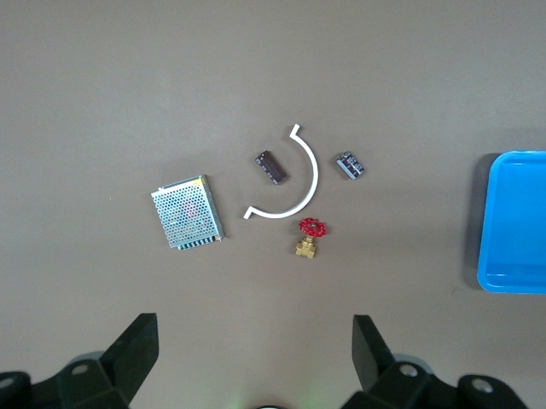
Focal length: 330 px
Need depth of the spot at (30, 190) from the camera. 66.0 centimetres.
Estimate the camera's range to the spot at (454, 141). The depth is 60.3 centimetres.
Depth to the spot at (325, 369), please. Maybe 69.7 centimetres.
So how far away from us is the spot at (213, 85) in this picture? The spot at (213, 85) sits about 60.7 centimetres away.
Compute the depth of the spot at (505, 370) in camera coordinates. I'd say 67.8 centimetres.
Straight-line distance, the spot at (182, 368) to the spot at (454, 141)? Roughly 72.0 centimetres in a straight line.
